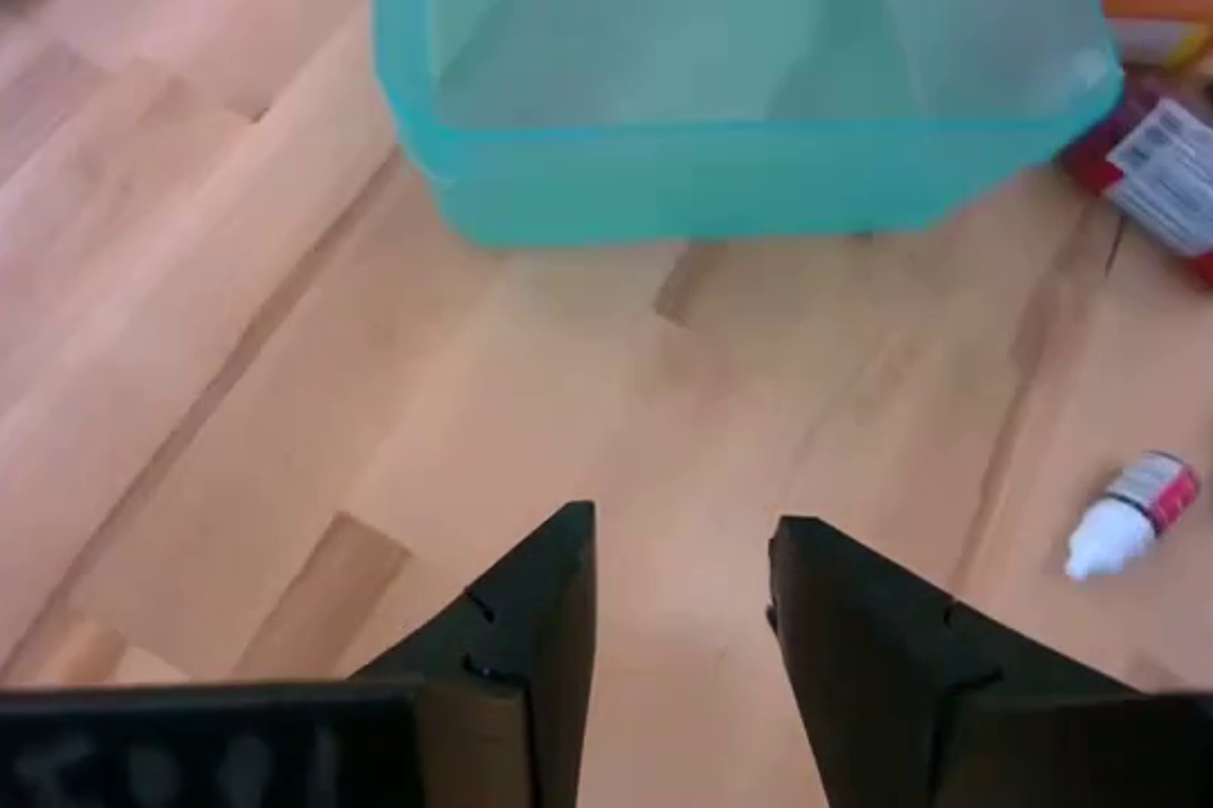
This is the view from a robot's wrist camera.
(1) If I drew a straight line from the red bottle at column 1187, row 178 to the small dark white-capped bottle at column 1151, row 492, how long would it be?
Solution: approx 10.4cm
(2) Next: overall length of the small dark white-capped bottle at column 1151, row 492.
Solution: 5.0cm.
